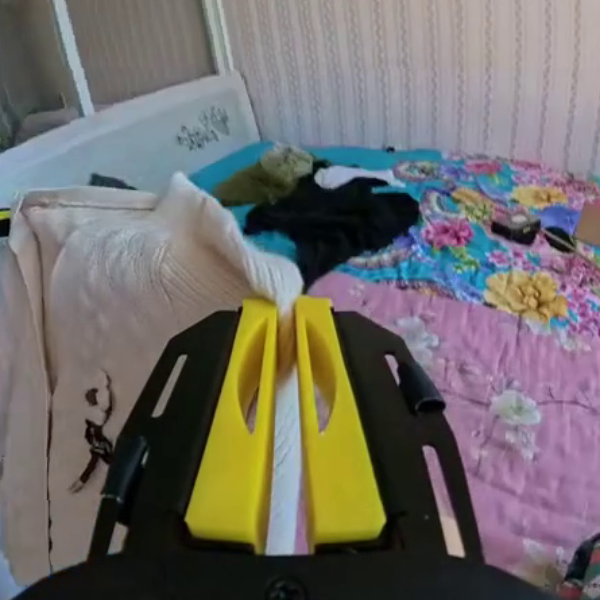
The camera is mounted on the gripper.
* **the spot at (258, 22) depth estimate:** 170 cm.
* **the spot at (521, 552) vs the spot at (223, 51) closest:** The spot at (521, 552).
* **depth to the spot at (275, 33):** 170 cm.
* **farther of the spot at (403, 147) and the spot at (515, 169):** The spot at (403, 147).
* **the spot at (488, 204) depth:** 122 cm.
